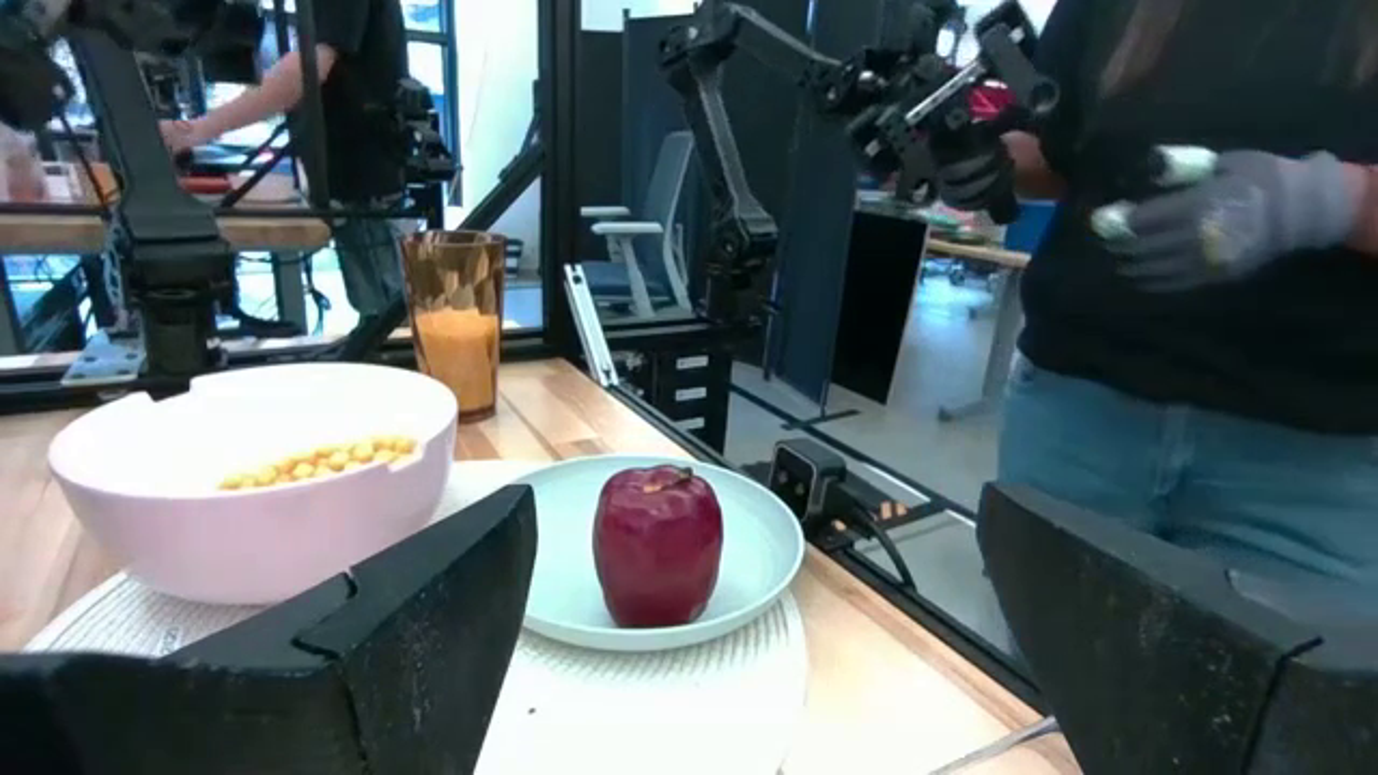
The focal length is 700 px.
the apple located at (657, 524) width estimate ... 2.4in
